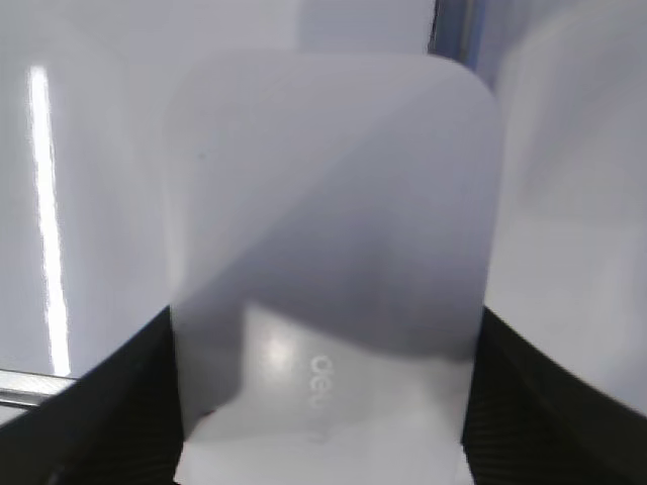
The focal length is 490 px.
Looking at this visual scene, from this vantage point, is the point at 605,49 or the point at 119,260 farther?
the point at 119,260

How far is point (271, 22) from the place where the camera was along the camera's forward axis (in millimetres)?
187

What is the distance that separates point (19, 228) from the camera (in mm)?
223

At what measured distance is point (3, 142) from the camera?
8.30 inches

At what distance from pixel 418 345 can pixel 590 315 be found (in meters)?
0.154

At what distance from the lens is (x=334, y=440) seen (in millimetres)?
103

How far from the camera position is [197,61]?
0.637 feet

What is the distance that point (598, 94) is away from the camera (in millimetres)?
189

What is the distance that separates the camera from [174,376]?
0.329ft

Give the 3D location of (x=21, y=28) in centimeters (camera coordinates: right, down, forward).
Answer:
(-11.9, -7.7, 19.6)

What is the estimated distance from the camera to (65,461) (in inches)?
2.40

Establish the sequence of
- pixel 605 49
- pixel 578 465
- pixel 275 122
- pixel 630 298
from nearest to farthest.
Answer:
pixel 578 465
pixel 275 122
pixel 605 49
pixel 630 298

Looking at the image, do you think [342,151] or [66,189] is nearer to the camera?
[342,151]

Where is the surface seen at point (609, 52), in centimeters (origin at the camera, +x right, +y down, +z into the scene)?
(10.4, -6.3, 18.4)

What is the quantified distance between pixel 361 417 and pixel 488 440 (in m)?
0.025

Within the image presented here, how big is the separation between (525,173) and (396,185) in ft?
0.423

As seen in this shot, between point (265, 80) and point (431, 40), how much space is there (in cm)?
11.8

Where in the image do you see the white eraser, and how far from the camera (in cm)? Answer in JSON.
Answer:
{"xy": [334, 202], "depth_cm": 9.0}
